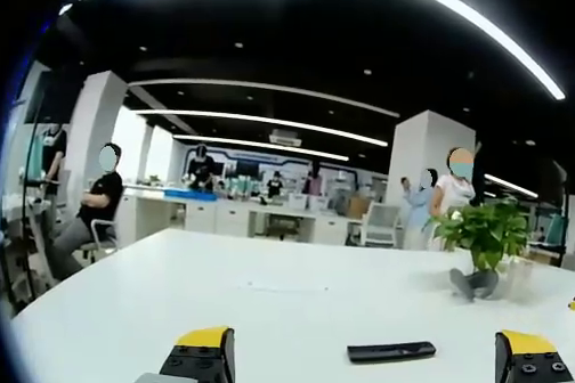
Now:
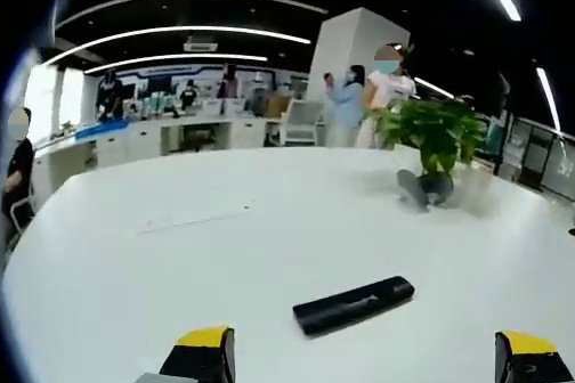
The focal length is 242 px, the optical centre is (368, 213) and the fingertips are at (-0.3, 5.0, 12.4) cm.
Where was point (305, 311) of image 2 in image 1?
[355, 349]
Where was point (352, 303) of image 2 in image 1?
[389, 351]
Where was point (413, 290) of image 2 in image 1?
[435, 350]
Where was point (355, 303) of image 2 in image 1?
[391, 351]
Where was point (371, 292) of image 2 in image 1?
[404, 347]
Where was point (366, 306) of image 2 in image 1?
[399, 354]
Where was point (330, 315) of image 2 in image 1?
[372, 355]
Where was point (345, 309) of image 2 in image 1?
[383, 353]
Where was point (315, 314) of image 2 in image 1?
[361, 352]
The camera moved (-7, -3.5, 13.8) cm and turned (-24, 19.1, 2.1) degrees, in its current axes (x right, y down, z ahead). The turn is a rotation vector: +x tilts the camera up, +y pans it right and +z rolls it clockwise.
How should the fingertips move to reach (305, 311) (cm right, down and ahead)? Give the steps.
In image 1: (355, 349)
Lens distortion: too large to triangulate
Estimated depth ≈ 22.5 cm
Right of the camera ≈ -6.4 cm
Down from the camera ≈ 9.9 cm
From the fingertips = (right, down, depth) − fingertips = (-6.4, 9.9, 22.5) − (-0.3, 5.0, 12.4) = (-6.1, 4.9, 10.1) cm
If I closed now, would that point be between the fingertips? no
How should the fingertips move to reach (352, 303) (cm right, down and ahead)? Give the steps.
In image 1: (389, 351)
Lens distortion: too large to triangulate
Estimated depth ≈ 24.9 cm
Right of the camera ≈ -1.7 cm
Down from the camera ≈ 9.7 cm
From the fingertips = (right, down, depth) − fingertips = (-1.7, 9.7, 24.9) − (-0.3, 5.0, 12.4) = (-1.4, 4.7, 12.5) cm
If I closed now, would that point be between the fingertips? no
